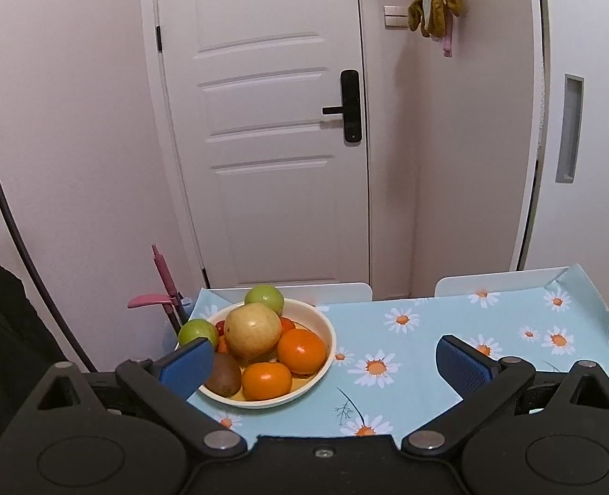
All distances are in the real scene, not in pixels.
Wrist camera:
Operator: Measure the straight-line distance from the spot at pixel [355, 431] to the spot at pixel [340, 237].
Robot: approximately 115.8 cm
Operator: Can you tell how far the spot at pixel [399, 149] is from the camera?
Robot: approximately 127.2 cm
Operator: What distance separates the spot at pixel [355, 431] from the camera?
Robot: approximately 34.4 cm
